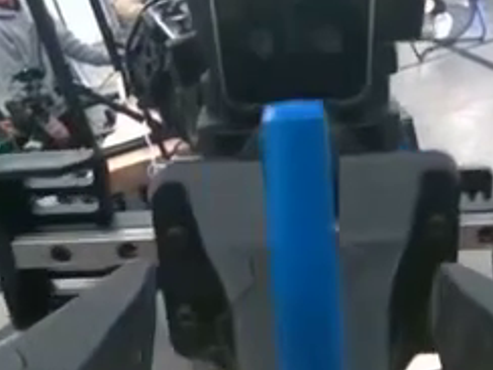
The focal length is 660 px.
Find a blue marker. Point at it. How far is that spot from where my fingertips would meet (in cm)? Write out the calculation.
Where the fingertips would meet: pixel (298, 302), depth: about 10.9 cm
Blue marker: pixel (300, 215), depth: about 10.6 cm
Forward = object depth - fingertip depth = 10.6 - 10.9 = -0.3 cm
Right of the fingertips: about 0.0 cm
Down from the fingertips: about -1.4 cm
Straight-line distance = sqrt(forward^2 + right^2 + down^2) = sqrt((-0.3)^2 + 0.0^2 + (-1.4)^2) = 1.4 cm
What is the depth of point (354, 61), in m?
0.21
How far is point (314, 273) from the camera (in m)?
0.11
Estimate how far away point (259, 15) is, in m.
0.20
